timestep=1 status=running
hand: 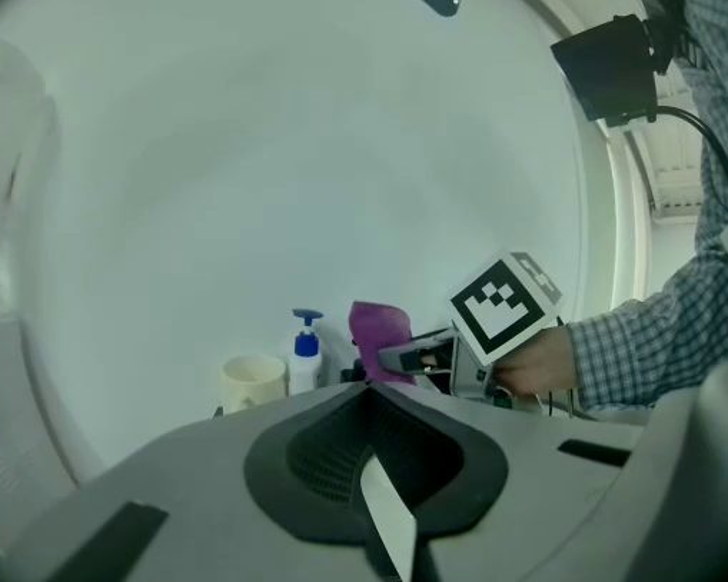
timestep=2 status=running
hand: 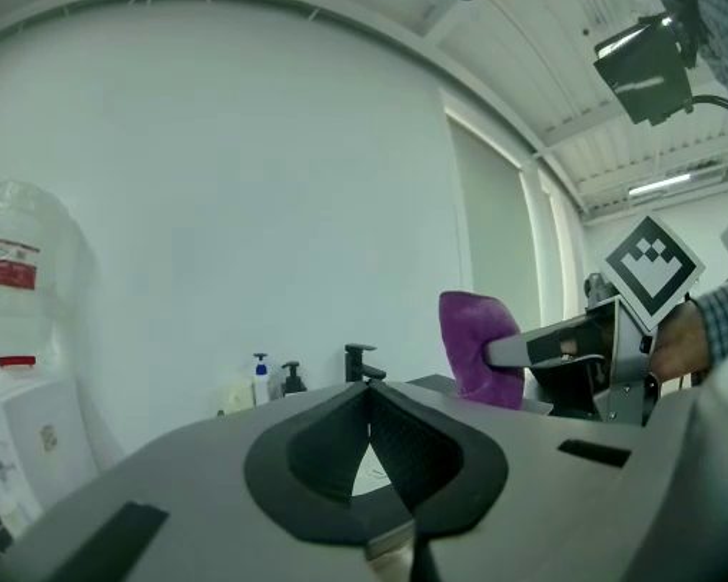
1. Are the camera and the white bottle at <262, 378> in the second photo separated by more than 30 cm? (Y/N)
Y
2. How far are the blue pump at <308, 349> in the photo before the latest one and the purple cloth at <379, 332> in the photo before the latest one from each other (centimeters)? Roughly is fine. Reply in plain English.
9 cm
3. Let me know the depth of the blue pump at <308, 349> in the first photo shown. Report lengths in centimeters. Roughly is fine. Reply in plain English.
The camera is 27 cm from the blue pump at <308, 349> in the first photo shown.
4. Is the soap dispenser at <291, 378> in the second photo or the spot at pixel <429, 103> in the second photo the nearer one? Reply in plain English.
the soap dispenser at <291, 378> in the second photo
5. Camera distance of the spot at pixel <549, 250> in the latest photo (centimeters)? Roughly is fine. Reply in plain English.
I'd estimate 220 cm.
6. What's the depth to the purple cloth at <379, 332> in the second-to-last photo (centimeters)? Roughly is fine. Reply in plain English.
The depth is 27 cm.
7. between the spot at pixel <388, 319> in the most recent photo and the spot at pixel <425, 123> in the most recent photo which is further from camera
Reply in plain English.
That's the spot at pixel <425, 123> in the most recent photo.
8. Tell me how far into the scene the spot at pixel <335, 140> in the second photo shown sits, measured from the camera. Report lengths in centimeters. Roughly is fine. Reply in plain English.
Around 77 cm.
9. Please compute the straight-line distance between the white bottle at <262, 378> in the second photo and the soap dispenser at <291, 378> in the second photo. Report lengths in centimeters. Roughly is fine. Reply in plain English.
9 cm
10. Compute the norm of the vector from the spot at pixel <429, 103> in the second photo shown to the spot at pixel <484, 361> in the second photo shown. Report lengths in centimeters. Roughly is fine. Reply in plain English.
My estimate is 162 cm.
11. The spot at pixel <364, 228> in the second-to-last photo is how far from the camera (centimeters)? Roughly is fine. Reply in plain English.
Roughly 32 cm from the viewpoint.
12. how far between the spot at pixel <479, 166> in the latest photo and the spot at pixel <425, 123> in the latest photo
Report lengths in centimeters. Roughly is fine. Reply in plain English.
Roughly 85 cm.
